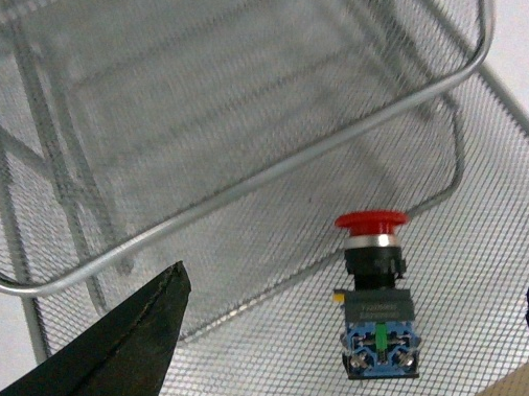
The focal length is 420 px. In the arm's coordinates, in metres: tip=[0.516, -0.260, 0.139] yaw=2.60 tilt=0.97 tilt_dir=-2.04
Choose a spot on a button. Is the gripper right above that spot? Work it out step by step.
Button: at (376, 313)
Spot straight below the gripper: (350, 322)
Error right in the image ≈ 0.012 m
Error up in the image ≈ 0.004 m
Image right, in the arm's axes = (cos(yaw), sin(yaw)) = (cos(2.60), sin(2.60)) = (-0.857, 0.516)
Image up, in the arm's axes = (-sin(yaw), cos(yaw)) = (-0.516, -0.857)
Move = error right × image right + error up × image up = 0.012 × (-0.857, 0.516) + 0.004 × (-0.516, -0.857) = (-0.012, 0.003) m
Goal = tip + move = (0.516, -0.260) + (-0.012, 0.003) = (0.504, -0.257) m
Distance to move = √((-0.012)² + 0.003²) = 0.012 m
Lined up (within 0.02 m)? 0.012 < 0.02, so yes
